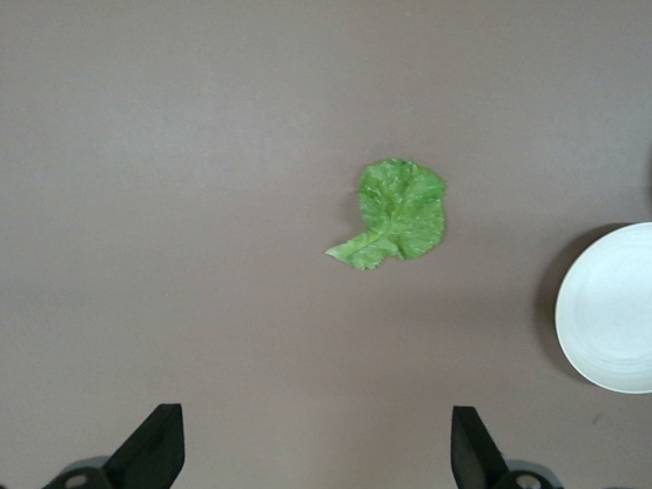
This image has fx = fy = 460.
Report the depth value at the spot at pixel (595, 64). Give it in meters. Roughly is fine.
approximately 0.55 meters

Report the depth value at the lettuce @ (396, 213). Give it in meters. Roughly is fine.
approximately 0.58 meters

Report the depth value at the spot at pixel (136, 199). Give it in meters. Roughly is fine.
approximately 0.61 meters

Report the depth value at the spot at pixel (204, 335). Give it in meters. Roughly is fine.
approximately 0.63 meters

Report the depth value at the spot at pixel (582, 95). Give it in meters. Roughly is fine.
approximately 0.55 meters

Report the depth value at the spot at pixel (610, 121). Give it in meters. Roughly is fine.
approximately 0.55 meters

